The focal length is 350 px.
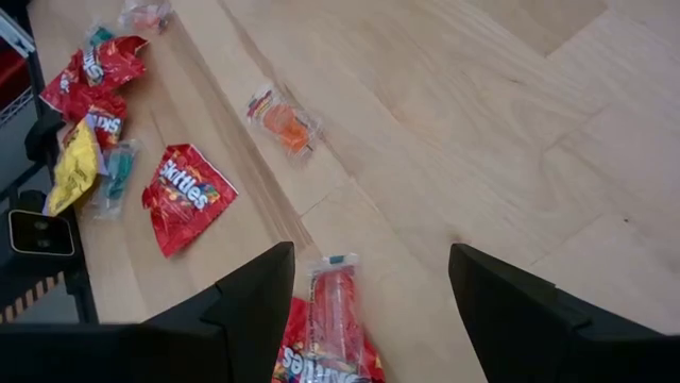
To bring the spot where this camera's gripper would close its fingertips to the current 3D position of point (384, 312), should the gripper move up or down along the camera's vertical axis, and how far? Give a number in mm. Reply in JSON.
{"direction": "down", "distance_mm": 50}

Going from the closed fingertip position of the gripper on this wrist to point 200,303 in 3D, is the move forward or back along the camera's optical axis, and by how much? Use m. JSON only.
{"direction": "back", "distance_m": 0.044}

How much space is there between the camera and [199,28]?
33.9 centimetres

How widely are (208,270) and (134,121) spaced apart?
0.594 feet

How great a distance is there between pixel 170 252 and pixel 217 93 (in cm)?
14.2

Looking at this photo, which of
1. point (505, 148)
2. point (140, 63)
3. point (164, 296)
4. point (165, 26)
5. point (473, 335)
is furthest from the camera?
point (165, 26)

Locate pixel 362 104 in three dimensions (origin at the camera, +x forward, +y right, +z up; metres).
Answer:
(0.247, 0.016, 0.064)

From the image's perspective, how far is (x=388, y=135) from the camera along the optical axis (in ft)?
0.764

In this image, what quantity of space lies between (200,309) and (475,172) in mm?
181

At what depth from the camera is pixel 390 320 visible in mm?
196

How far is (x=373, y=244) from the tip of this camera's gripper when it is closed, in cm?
10.6

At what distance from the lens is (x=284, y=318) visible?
0.304ft

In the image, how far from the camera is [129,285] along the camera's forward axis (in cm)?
27.1

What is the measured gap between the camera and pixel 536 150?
0.647 ft

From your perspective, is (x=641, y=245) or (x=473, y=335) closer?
(x=473, y=335)

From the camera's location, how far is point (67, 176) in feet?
0.998

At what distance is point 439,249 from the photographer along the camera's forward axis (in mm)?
199

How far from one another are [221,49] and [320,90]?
12.2 cm

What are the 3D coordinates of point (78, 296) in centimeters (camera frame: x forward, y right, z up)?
(28.7, -22.1, -8.6)

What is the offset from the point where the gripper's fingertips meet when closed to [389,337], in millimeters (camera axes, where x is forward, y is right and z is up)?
(84, 17, -63)

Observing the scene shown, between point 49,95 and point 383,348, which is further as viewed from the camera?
point 49,95

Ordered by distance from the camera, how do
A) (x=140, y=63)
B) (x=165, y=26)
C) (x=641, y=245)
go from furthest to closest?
(x=165, y=26), (x=140, y=63), (x=641, y=245)

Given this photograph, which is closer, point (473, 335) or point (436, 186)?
point (473, 335)

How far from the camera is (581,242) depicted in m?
0.176

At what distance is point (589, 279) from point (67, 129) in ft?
1.548

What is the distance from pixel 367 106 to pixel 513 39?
0.342ft

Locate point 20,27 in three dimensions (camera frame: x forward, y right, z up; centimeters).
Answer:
(45.0, -42.1, 22.0)
